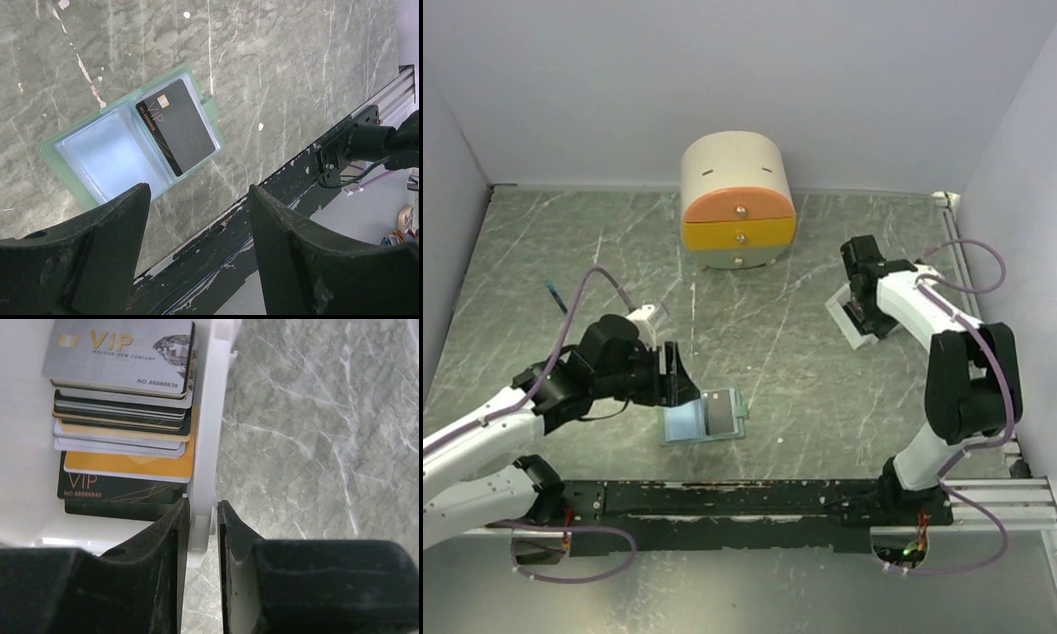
**How far am I from the white tray @ (x=211, y=418), measured at the fingertips (inches)?**
Approx. 2.0 inches

